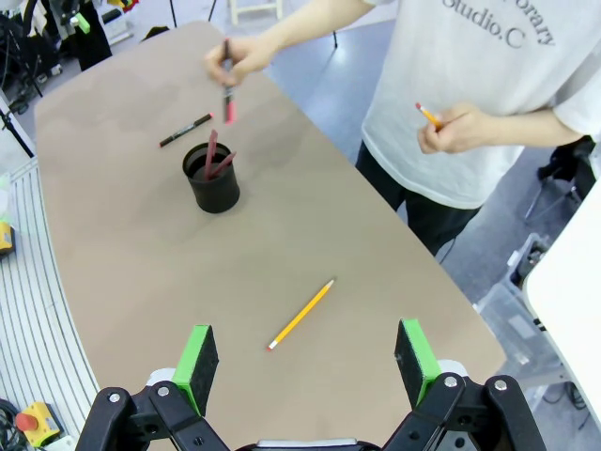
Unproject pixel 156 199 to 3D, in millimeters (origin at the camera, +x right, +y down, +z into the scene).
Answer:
(-274, -65, 608)

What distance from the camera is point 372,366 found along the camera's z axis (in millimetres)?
487

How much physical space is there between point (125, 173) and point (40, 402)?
53.0 centimetres

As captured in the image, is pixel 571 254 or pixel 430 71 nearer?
pixel 430 71

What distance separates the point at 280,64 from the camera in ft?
7.423

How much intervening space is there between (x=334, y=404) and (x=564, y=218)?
7.073 ft

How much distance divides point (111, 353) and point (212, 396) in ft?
0.612

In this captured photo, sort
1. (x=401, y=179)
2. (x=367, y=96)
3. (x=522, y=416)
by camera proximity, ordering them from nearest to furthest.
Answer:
1. (x=522, y=416)
2. (x=401, y=179)
3. (x=367, y=96)

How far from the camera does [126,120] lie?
2.303ft

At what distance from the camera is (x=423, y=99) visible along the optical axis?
55.4 cm

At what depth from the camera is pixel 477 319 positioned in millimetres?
522

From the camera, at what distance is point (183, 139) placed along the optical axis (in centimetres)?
67.4

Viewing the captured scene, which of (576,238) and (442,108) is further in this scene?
(576,238)

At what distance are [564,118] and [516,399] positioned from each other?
52.0 cm

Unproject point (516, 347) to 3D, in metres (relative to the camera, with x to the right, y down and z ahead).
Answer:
(1.051, 0.551, 1.366)

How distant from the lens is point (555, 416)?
120.5 centimetres

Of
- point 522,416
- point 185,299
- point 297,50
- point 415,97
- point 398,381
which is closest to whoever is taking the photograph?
point 522,416

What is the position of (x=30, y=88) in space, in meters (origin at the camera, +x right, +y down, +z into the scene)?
(-2.393, -1.287, 2.130)

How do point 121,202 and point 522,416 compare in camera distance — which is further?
point 121,202

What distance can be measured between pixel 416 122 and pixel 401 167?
13.9cm

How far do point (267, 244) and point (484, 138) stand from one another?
0.387 m

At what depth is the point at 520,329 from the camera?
134.6cm

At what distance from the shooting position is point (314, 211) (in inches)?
23.78
